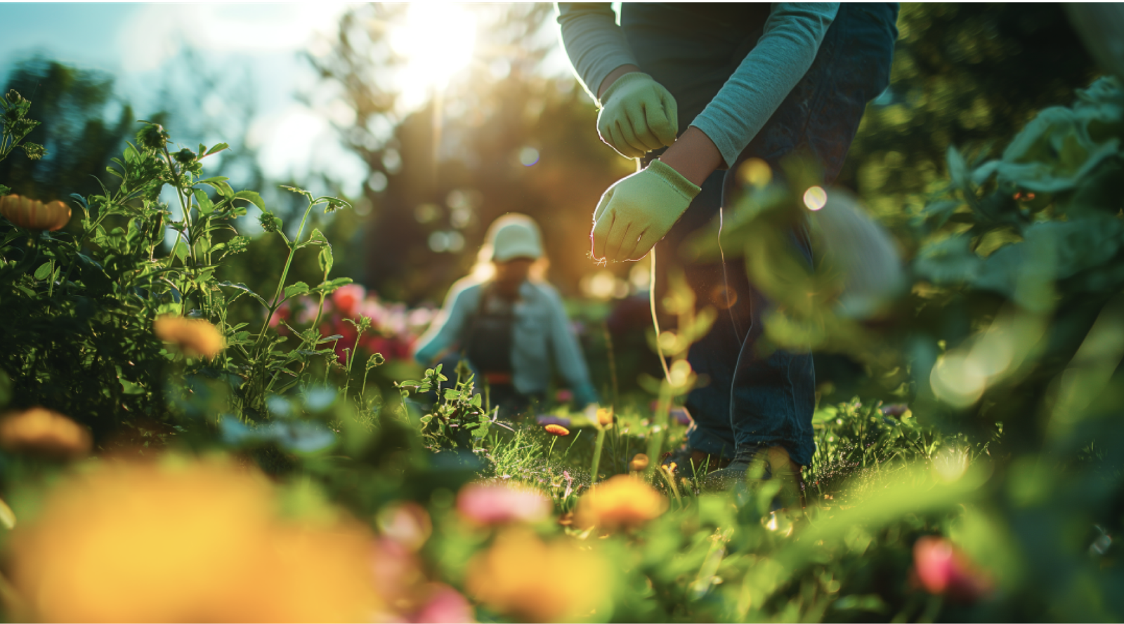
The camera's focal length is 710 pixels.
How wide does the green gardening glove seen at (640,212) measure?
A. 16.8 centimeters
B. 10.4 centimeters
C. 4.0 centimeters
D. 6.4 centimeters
B.

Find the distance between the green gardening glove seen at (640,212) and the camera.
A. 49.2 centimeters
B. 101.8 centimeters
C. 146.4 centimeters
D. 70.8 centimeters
B.

